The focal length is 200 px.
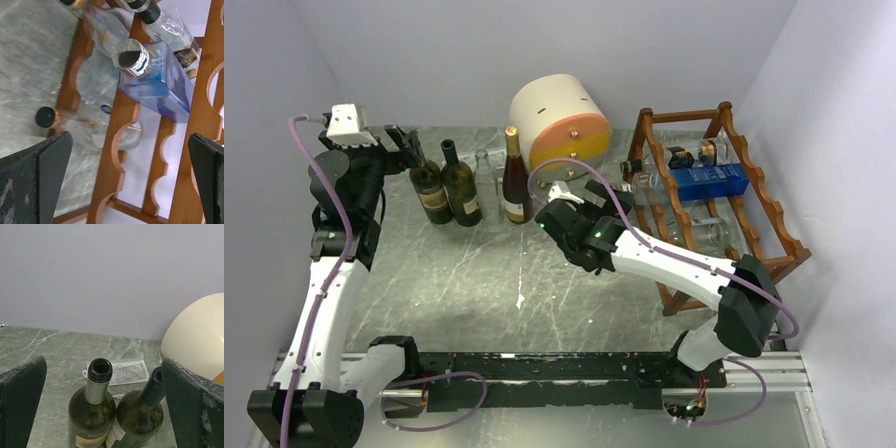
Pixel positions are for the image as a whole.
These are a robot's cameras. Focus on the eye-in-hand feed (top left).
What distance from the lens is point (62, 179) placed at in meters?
0.136

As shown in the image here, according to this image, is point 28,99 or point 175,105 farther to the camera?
point 28,99

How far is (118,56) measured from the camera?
211 millimetres

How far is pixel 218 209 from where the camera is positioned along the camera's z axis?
0.090 m

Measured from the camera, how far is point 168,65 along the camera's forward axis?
0.748 feet

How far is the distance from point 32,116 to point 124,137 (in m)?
0.197

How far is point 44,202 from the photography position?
0.112 meters

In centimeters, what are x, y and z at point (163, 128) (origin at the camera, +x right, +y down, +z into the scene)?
(12.0, 3.8, 45.5)

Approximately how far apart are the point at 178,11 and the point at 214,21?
81mm

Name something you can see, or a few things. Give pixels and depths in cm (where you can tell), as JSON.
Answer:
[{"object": "black-capped clear bottle", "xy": [76, 123]}, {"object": "blue bottle", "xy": [155, 77], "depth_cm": 21.8}, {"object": "rack", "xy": [204, 79], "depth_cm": 23.1}]

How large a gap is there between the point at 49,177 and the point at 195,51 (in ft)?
1.024

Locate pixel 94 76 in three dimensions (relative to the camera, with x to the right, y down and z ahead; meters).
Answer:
(-0.034, -0.073, 0.429)

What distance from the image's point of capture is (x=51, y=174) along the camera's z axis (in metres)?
0.120

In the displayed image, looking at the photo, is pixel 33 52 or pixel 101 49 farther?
pixel 101 49

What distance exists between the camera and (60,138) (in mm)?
134

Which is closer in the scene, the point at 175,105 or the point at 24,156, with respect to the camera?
the point at 24,156

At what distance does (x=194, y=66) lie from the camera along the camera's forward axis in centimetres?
37.1

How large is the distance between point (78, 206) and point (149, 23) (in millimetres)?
388
